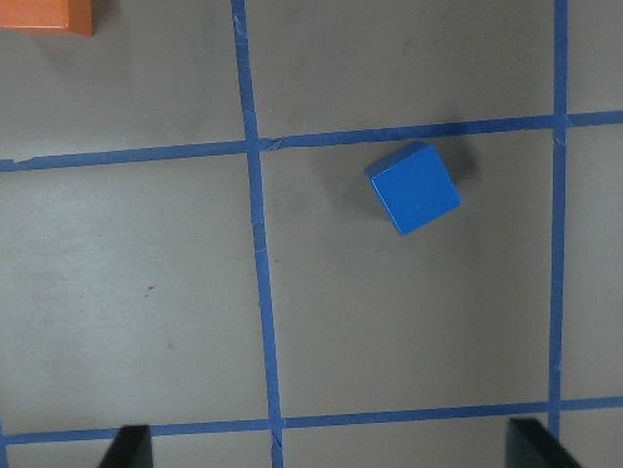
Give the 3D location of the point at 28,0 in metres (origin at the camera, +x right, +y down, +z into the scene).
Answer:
(-0.191, -0.157, 0.381)

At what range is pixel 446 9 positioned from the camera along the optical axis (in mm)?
437

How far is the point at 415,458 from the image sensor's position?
1.701ft

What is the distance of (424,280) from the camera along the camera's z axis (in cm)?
48.3

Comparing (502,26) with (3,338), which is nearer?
(502,26)

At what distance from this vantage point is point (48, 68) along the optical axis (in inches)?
17.21

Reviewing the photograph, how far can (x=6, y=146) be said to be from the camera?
17.68 inches

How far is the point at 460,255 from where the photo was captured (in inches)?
18.86

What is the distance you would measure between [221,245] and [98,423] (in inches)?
7.70

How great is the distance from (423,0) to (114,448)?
39.8 cm

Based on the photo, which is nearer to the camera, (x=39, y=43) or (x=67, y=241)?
(x=39, y=43)

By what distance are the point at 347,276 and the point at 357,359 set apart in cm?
7.3

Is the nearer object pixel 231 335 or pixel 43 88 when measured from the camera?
pixel 43 88

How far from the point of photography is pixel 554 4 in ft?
1.439

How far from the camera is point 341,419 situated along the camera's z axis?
0.508 m

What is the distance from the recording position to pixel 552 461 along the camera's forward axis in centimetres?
12.6

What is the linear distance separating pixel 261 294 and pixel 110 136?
0.573ft

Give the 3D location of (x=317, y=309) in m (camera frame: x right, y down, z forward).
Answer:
(0.005, 0.062, 0.486)

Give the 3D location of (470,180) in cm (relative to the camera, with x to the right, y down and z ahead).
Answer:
(12.5, -4.3, 46.6)

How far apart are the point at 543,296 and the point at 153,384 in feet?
1.098
